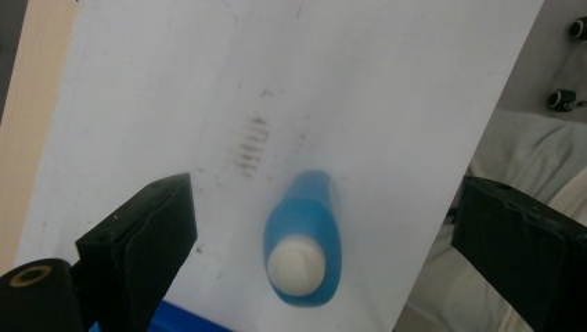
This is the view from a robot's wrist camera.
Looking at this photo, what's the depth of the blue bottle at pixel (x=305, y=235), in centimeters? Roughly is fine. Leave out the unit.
18
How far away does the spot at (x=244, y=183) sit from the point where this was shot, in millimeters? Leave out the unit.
364
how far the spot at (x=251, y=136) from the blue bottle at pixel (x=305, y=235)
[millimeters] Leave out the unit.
204
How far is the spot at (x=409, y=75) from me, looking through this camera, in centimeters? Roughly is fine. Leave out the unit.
33
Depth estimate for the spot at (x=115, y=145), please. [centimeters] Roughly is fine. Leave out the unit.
38
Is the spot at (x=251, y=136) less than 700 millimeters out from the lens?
Yes.
